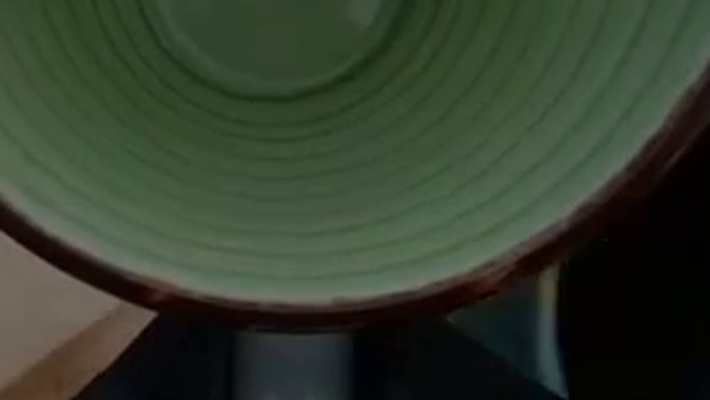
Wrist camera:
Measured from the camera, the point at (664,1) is 0.083 meters away.
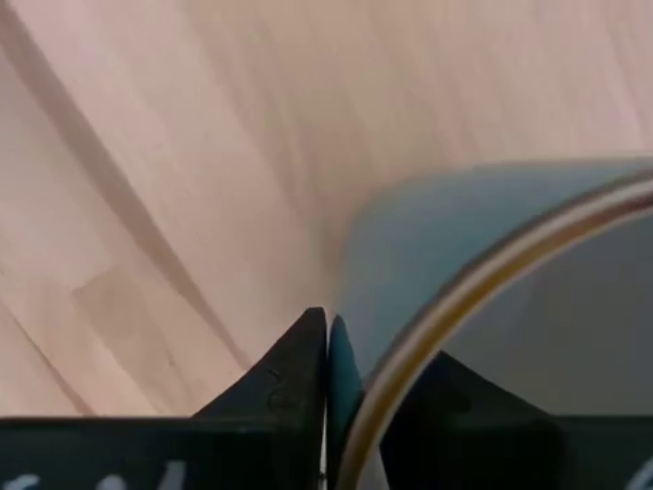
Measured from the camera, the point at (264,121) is 0.156 meters away.
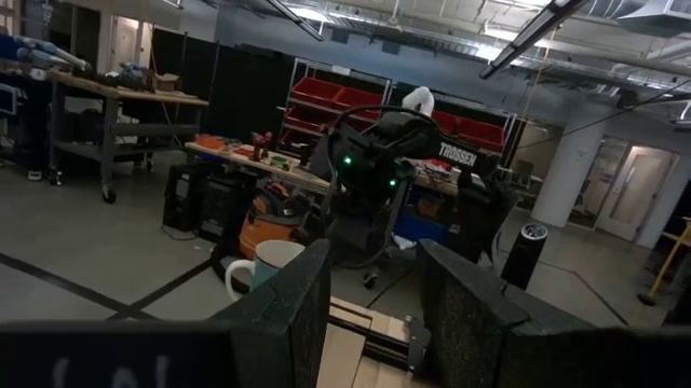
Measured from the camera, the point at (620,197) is 5.092 meters away.
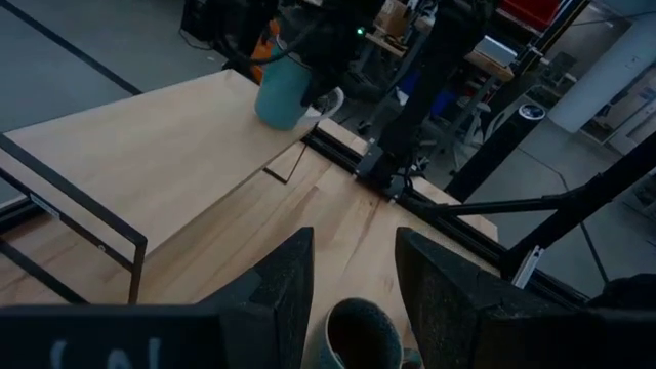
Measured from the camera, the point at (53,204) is 0.298 meters away.
